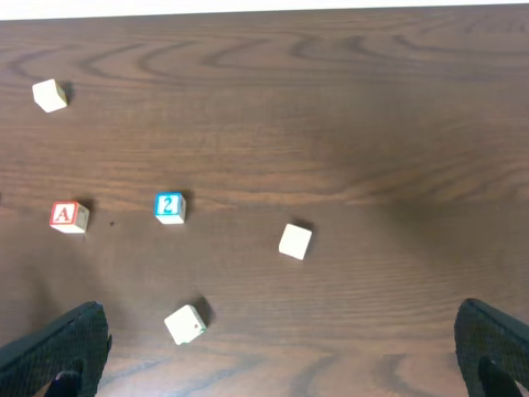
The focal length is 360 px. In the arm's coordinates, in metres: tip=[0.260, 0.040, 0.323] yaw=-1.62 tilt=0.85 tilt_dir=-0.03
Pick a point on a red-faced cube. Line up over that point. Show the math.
Red-faced cube: pixel (69, 213)
Spot straight below the gripper: (284, 349)
Gap right in the image ≈ -0.259 m
Gap up in the image ≈ 0.148 m
Image right, in the arm's axes = (cos(yaw), sin(yaw)) = (cos(-1.62), sin(-1.62)) = (-0.049, -0.999)
Image up, in the arm's axes = (-sin(yaw), cos(yaw)) = (0.999, -0.049)
Move = gap right * image right + gap up * image up = -0.259 * (-0.049, -0.999) + 0.148 * (0.999, -0.049) = (0.161, 0.251) m
New position = tip + move = (0.260, 0.040) + (0.161, 0.251) = (0.421, 0.291) m
Length of the move = sqrt(0.161^2 + 0.251^2) = 0.298 m
Already lined up (within 0.02 m)? 0.298 >= 0.02, so no
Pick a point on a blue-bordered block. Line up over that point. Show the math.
Blue-bordered block: pixel (170, 205)
Spot straight below the gripper: (284, 349)
Gap right in the image ≈ -0.137 m
Gap up in the image ≈ 0.158 m
Image right, in the arm's axes = (cos(yaw), sin(yaw)) = (cos(-1.62), sin(-1.62)) = (-0.049, -0.999)
Image up, in the arm's axes = (-sin(yaw), cos(yaw)) = (0.999, -0.049)
Move = gap right * image right + gap up * image up = -0.137 * (-0.049, -0.999) + 0.158 * (0.999, -0.049) = (0.165, 0.129) m
New position = tip + move = (0.260, 0.040) + (0.165, 0.129) = (0.425, 0.169) m
Length of the move = sqrt(0.165^2 + 0.129^2) = 0.209 m
Already lined up (within 0.02 m)? 0.209 >= 0.02, so no
